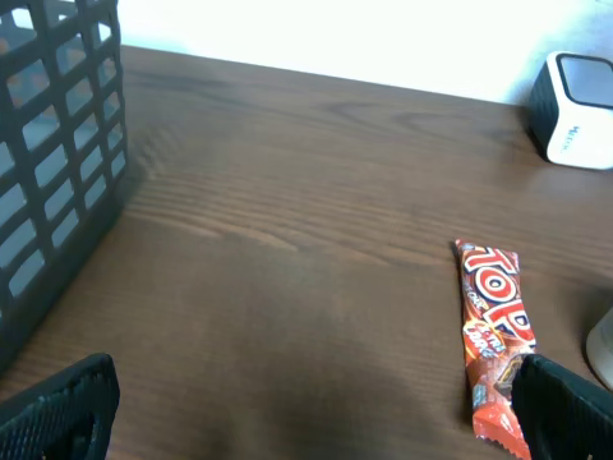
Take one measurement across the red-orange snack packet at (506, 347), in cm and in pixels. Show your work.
True span ≈ 4.3 cm
Opposite edges: (465, 351), (534, 346)
Span in the image = √((534 - 465)² + (351 - 346)²) = 69 px
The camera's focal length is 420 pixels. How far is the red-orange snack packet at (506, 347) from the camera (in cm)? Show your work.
Distance from the camera = focal length × true span / span in the image = 420 × 4.3 / 69 = 26.2 cm
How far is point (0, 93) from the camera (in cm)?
16.6
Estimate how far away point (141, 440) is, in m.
0.212
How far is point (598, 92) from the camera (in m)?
0.448
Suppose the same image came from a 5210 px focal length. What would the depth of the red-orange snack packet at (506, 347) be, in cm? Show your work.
Distance from the camera = focal length × true span / span in the image = 5210 × 4.3 / 69 = 324.7 cm
